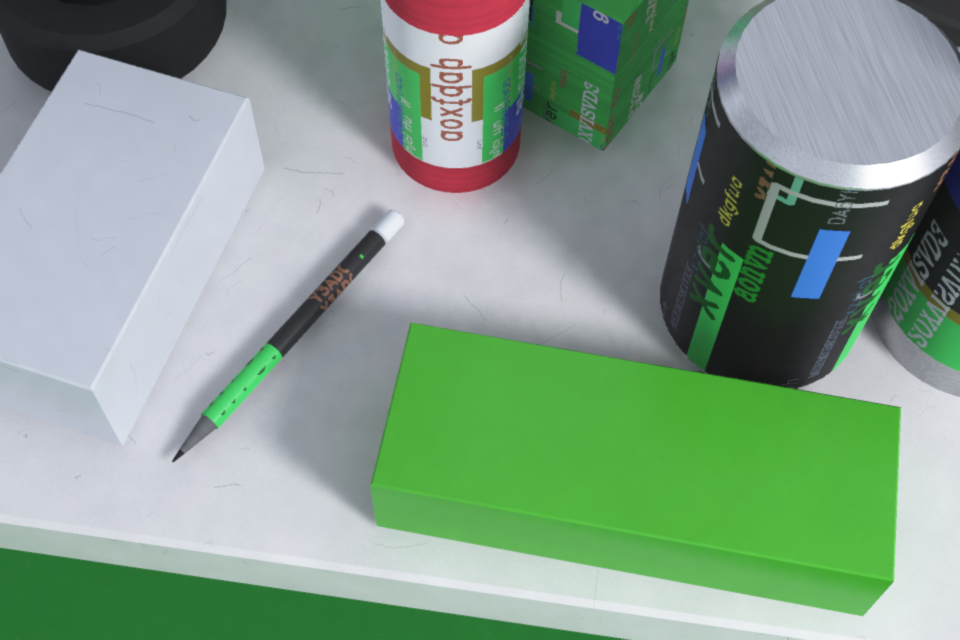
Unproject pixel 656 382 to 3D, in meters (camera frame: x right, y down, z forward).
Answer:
(0.052, 0.018, 0.397)

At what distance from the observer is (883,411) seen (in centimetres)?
39.3

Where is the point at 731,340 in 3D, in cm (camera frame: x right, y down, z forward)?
(7.6, 0.6, 40.8)

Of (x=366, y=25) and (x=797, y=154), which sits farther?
(x=366, y=25)

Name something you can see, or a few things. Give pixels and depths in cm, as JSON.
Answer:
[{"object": "pen", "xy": [293, 330], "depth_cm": 43.5}, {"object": "block", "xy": [641, 469], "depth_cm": 38.4}]

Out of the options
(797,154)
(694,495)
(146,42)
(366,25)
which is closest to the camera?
(797,154)

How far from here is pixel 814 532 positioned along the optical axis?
37.5 cm

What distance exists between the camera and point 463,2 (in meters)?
0.39

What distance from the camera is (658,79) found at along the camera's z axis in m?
0.49

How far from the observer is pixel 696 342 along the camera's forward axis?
423 millimetres

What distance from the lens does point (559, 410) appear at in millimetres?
392

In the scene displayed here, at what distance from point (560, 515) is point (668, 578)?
0.155ft

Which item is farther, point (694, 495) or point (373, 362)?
point (373, 362)

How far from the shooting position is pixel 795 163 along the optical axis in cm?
33.1

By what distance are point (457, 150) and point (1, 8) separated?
166mm

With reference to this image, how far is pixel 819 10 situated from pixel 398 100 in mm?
145

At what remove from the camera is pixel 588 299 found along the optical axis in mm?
450

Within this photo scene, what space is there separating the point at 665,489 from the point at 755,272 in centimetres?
6.6
